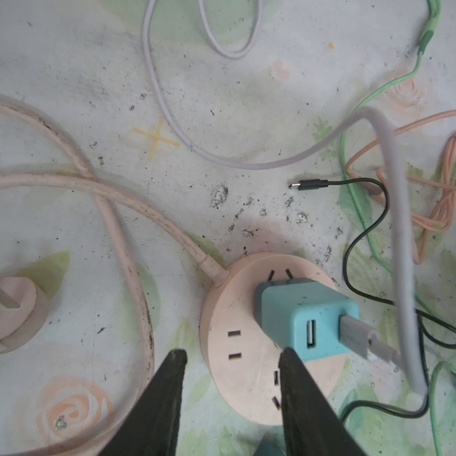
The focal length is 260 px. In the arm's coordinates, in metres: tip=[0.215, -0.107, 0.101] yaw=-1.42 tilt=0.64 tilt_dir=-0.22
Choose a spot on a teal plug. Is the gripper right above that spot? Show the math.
Teal plug: pixel (303, 316)
Going straight down, the gripper lands at: (198, 316)
Error right in the picture ≈ 0.039 m
Error up in the picture ≈ 0.011 m
Picture right, in the arm's axes = (cos(yaw), sin(yaw)) = (cos(-1.42), sin(-1.42)) = (0.150, -0.989)
Picture up, in the arm's axes = (-sin(yaw), cos(yaw)) = (0.989, 0.150)
Move = error right × picture right + error up × picture up = 0.039 × (0.150, -0.989) + 0.011 × (0.989, 0.150) = (0.017, -0.037) m
Goal = tip + move = (0.215, -0.107) + (0.017, -0.037) = (0.232, -0.144) m
Distance to move = √(0.017² + (-0.037)²) = 0.041 m
Lined up (within 0.02 m)? 0.041 ≥ 0.02, so no
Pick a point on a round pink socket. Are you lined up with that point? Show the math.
Round pink socket: pixel (244, 382)
Going straight down, the gripper lands at: (198, 316)
Error right in the picture ≈ 0.027 m
Error up in the picture ≈ -0.035 m
Picture right, in the arm's axes = (cos(yaw), sin(yaw)) = (cos(-1.42), sin(-1.42)) = (0.150, -0.989)
Picture up, in the arm's axes = (-sin(yaw), cos(yaw)) = (0.989, 0.150)
Move = error right × picture right + error up × picture up = 0.027 × (0.150, -0.989) + (-0.035) × (0.989, 0.150) = (-0.031, -0.032) m
Goal = tip + move = (0.215, -0.107) + (-0.031, -0.032) = (0.184, -0.139) m
Distance to move = √((-0.031)² + (-0.032)²) = 0.045 m
Lined up (within 0.02 m)? 0.045 ≥ 0.02, so no
